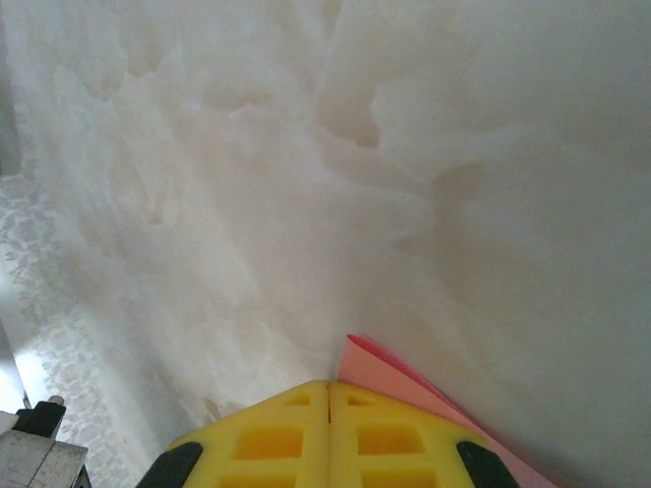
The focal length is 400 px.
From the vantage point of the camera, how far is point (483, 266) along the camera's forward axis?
0.200 ft

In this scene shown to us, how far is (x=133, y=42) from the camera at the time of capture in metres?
0.11

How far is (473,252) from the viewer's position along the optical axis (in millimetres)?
61

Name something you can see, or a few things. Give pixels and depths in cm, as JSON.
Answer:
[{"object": "table", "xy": [255, 202], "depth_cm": 9.3}, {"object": "pink sheet", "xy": [392, 376], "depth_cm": 7.8}]

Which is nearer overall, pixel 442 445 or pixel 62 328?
pixel 442 445

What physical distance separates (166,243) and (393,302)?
0.09 m

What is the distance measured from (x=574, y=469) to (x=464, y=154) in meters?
0.05

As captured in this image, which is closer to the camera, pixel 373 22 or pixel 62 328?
pixel 373 22

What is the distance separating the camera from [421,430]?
0.221 feet

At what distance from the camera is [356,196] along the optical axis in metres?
0.07

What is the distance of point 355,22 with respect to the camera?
63mm

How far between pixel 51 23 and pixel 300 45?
12.5cm

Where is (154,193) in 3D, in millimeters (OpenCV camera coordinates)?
(-54, -17, 126)

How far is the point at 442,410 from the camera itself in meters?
0.07

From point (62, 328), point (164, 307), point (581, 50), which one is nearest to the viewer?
point (581, 50)

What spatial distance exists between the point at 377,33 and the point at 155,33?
68 mm

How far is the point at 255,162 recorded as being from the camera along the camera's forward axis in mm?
89

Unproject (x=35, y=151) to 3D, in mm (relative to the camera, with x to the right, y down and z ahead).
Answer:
(-147, -49, 200)
